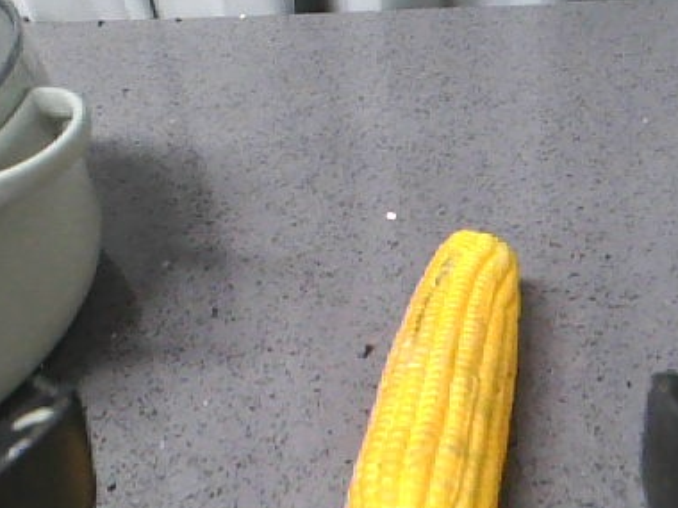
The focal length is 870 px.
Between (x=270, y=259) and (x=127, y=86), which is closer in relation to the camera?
(x=270, y=259)

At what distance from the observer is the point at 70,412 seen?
0.376ft

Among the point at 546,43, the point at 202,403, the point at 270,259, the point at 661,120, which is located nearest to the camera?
the point at 202,403

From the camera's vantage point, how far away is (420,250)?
442 millimetres

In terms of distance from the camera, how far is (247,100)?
577 mm

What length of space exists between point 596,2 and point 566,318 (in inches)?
12.80

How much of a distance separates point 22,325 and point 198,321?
84mm

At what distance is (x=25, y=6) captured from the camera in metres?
0.71

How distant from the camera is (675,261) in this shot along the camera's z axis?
41.5 centimetres

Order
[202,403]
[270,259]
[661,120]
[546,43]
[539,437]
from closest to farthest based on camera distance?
[539,437], [202,403], [270,259], [661,120], [546,43]

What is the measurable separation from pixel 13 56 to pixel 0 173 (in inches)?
2.58

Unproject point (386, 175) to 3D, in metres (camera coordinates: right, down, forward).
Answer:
(0.027, -0.045, 0.497)

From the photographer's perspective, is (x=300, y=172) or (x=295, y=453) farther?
(x=300, y=172)

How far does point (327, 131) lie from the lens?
54.0cm

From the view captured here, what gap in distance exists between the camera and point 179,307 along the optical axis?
1.421ft

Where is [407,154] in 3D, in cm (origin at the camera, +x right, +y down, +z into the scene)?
(4.0, -5.9, 50.9)

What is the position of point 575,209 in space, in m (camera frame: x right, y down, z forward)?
(0.123, -0.023, 0.453)

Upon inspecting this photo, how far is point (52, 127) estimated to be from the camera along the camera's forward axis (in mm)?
360

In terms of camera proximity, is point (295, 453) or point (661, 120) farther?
point (661, 120)

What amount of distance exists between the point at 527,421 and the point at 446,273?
0.220 ft

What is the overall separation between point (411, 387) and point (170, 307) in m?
0.16

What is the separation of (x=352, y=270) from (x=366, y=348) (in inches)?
2.14

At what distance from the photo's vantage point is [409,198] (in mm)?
477
